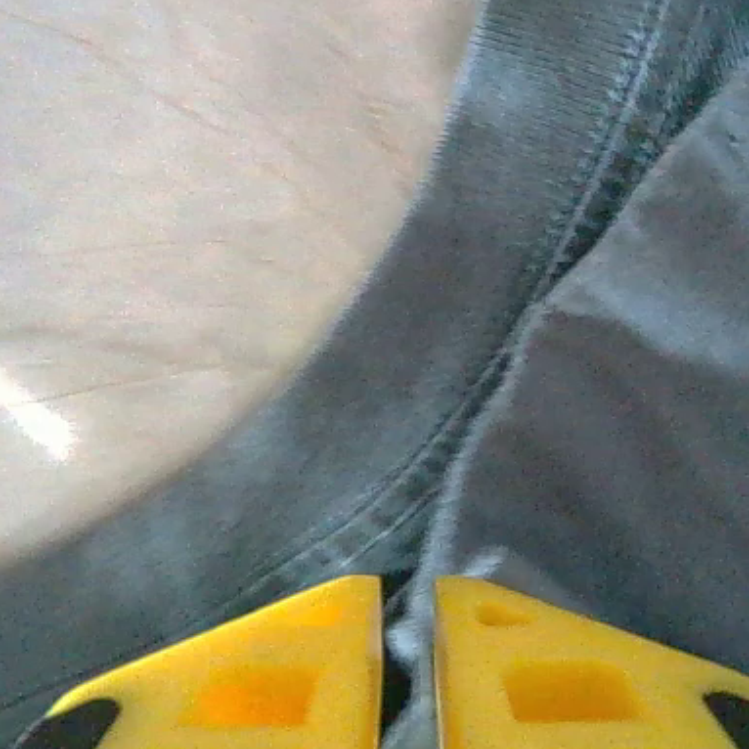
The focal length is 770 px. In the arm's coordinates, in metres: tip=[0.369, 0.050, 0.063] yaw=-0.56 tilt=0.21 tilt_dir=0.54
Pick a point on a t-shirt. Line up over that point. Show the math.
T-shirt: at (726, 347)
Going straight down, the gripper lands at: (381, 462)
Error right in the image ≈ 0.058 m
Error up in the image ≈ 0.021 m
Image right, in the arm's axes = (cos(yaw), sin(yaw)) = (cos(-0.56), sin(-0.56)) = (0.847, -0.531)
Image up, in the arm's axes = (-sin(yaw), cos(yaw)) = (0.531, 0.847)
Move = error right · image right + error up · image up = 0.058 · (0.847, -0.531) + 0.021 · (0.531, 0.847) = (0.060, -0.013) m
Target = tip + move = (0.369, 0.050) + (0.060, -0.013) = (0.429, 0.037) m
Distance to move = √(0.060² + (-0.013)²) = 0.061 m
Lined up before moving (within 0.02 m)? 0.061 ≥ 0.02, so no
